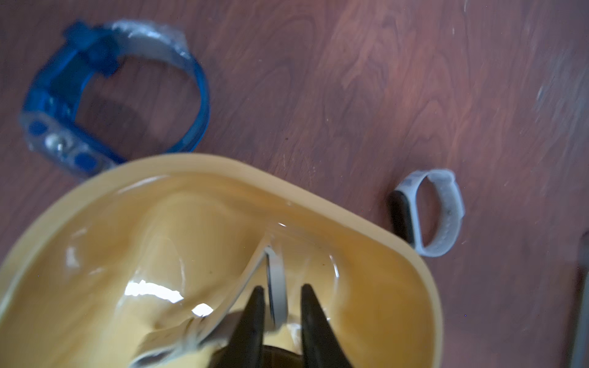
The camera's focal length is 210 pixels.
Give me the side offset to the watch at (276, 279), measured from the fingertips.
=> Left: 0.4 centimetres
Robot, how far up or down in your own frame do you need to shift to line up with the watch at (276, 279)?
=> Up: 1.2 centimetres
